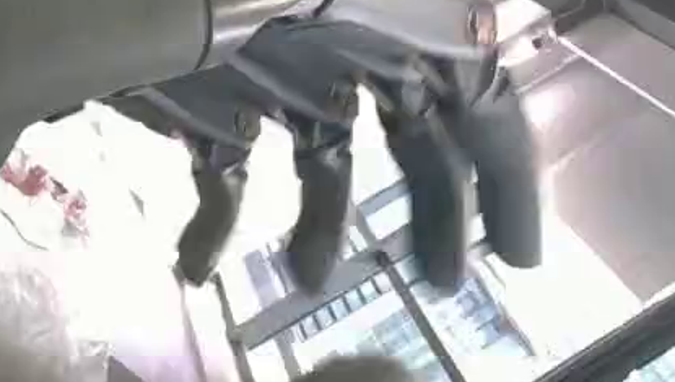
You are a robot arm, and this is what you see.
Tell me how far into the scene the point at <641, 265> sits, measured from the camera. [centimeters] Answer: 281.8 cm
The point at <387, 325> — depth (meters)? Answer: 3.477 m
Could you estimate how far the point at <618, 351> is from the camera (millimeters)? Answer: 2666 mm
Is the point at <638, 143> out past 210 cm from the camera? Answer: yes
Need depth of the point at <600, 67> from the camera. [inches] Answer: 141.4 in
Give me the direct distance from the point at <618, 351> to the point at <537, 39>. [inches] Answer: 76.8 in
